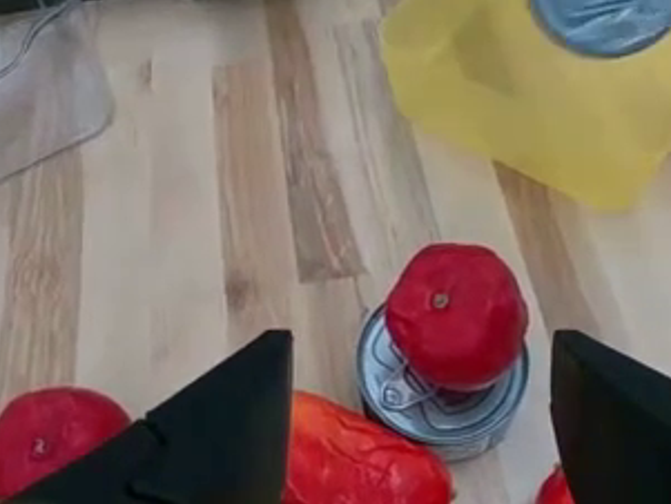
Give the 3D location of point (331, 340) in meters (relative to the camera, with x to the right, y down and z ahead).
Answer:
(-0.002, 0.049, 0.409)

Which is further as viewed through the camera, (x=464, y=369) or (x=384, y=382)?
(x=384, y=382)

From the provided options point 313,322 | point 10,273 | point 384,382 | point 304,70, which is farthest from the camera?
point 304,70

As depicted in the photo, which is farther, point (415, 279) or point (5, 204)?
point (5, 204)

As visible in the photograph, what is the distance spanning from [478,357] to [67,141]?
327mm

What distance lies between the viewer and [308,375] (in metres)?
0.398

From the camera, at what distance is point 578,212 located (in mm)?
439

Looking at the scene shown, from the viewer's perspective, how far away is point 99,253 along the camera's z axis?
1.484 ft

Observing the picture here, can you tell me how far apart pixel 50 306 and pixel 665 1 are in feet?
1.267

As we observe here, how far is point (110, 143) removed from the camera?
499mm

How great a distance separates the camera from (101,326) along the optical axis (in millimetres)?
425

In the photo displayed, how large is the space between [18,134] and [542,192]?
0.336 m

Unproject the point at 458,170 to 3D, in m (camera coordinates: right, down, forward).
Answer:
(0.079, -0.052, 0.463)

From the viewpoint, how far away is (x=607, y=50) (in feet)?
1.314

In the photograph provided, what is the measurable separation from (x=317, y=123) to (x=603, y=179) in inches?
7.48

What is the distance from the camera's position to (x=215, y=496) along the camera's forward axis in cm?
6.8

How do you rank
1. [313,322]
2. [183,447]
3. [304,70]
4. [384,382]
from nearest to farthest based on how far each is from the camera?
[183,447], [384,382], [313,322], [304,70]

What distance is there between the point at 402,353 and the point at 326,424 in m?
0.047

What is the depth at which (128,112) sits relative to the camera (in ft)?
1.682

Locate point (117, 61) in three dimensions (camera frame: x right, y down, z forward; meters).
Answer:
(-0.163, -0.142, 0.541)

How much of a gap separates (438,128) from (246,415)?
1.362 ft

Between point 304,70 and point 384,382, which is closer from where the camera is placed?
point 384,382

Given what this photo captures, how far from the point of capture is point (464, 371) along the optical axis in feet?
1.043
